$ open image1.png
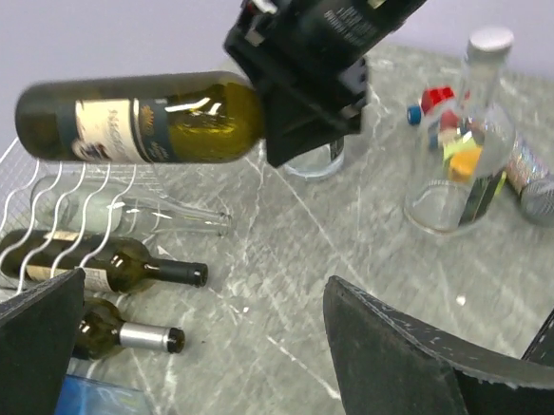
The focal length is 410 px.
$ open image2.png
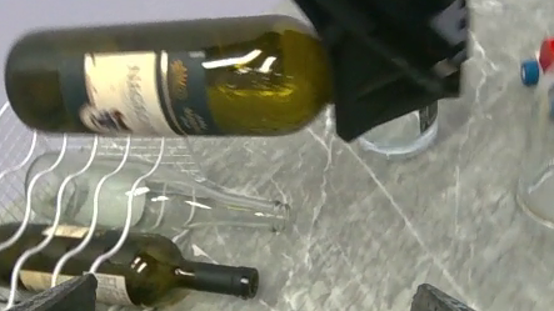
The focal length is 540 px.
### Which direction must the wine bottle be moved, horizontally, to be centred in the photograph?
right

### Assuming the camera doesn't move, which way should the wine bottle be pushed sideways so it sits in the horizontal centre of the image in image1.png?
right

